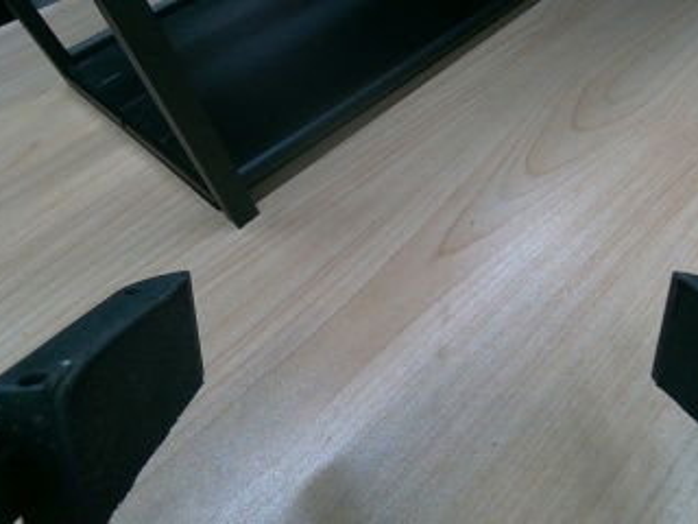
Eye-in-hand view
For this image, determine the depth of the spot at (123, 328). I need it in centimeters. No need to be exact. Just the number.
7
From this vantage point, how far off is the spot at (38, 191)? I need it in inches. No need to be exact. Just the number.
12
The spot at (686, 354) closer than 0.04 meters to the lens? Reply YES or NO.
NO.
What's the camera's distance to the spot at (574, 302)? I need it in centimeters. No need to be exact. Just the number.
18
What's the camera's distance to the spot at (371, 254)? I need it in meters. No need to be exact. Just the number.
0.22
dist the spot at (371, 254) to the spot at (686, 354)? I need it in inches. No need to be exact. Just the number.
6
